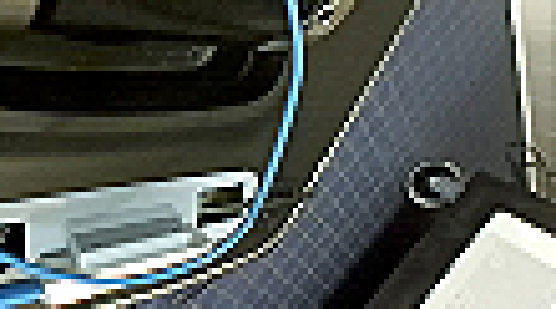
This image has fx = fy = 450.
Prompt: Could you work out the distance between point <113, 215> and point <513, 63> in cm? Format: JSON
Response: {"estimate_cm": 139.6}

Prompt: What's the z-distance of point <113, 149> from the camera in cm? Format: JSON
Response: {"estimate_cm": 25.2}

Prompt: Point <528, 271> — depth in cm? Format: JSON
Response: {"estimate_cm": 97.4}

